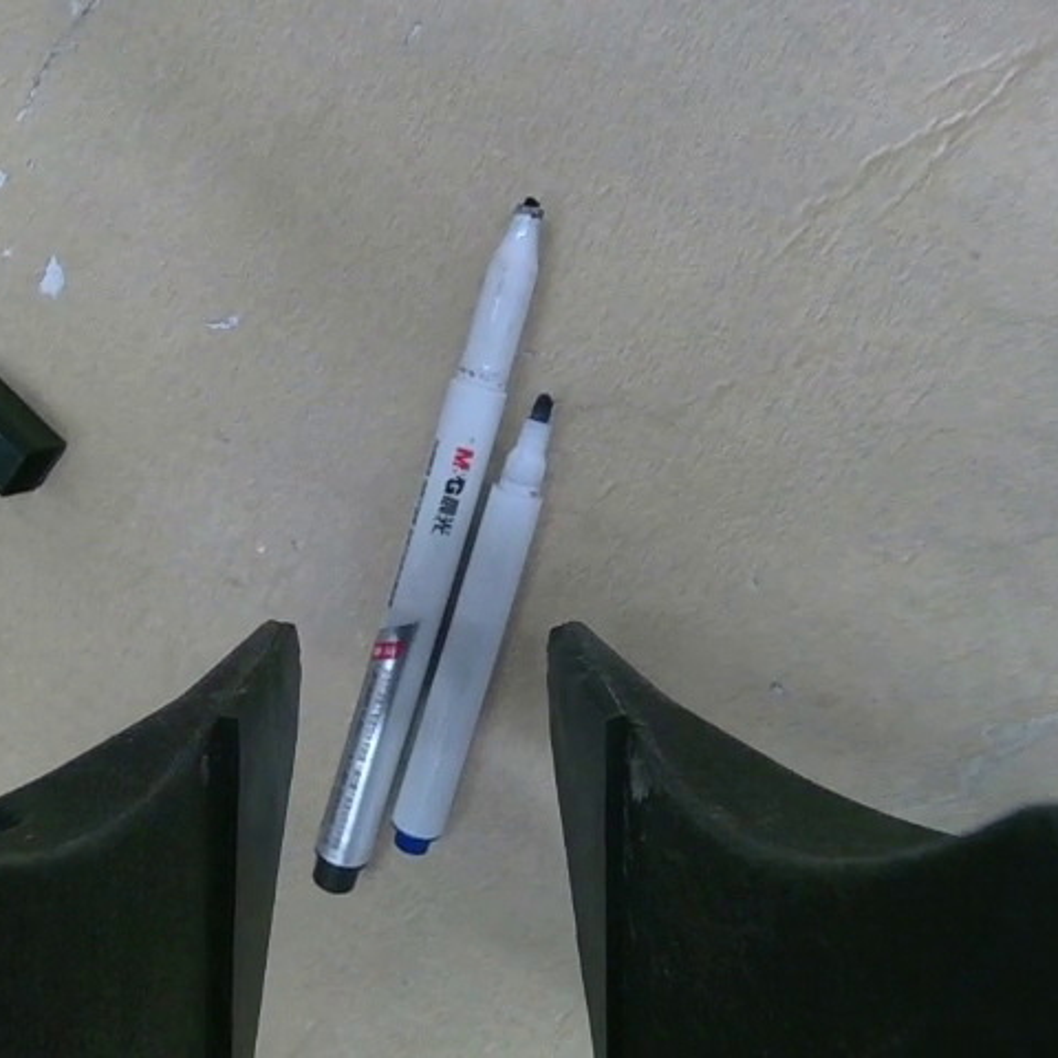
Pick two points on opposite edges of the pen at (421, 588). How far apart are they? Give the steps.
True size ≈ 12.8 cm
Endpoints: (335, 890), (533, 200)
Size in pixels = √((533 − 335)² + (890 − 200)²) = 718 px
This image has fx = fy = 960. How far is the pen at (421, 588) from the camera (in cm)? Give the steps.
Distance from the camera = focal length × true size ÷ size in pixels = 960 × 12.8 ÷ 718 = 17.1 cm
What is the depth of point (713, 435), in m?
0.16
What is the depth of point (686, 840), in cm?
6.9
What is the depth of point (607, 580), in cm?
16.5
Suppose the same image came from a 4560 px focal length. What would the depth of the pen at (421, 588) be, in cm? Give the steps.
Distance from the camera = focal length × true size ÷ size in pixels = 4560 × 12.8 ÷ 718 = 81.3 cm
